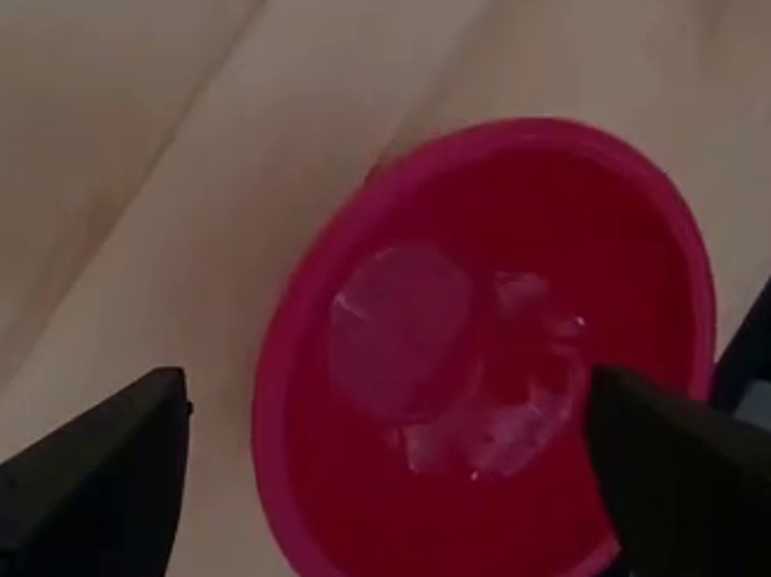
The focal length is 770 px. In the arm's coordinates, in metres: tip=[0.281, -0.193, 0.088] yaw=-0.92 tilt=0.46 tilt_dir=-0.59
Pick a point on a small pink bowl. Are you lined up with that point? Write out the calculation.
Small pink bowl: at (481, 377)
Spot straight below the gripper: (221, 277)
Offset right in the image ≈ 0.067 m
Offset up in the image ≈ -0.031 m
Image right, in the arm's axes = (cos(yaw), sin(yaw)) = (cos(-0.92), sin(-0.92)) = (0.606, -0.796)
Image up, in the arm's axes = (-sin(yaw), cos(yaw)) = (0.796, 0.606)
Move = offset right × image right + offset up × image up = 0.067 × (0.606, -0.796) + (-0.031) × (0.796, 0.606) = (0.016, -0.072) m
New position = tip + move = (0.281, -0.193) + (0.016, -0.072) = (0.297, -0.265) m
Distance to move = √(0.016² + (-0.072)²) = 0.074 m
Lined up (within 0.02 m)? 0.074 ≥ 0.02, so no
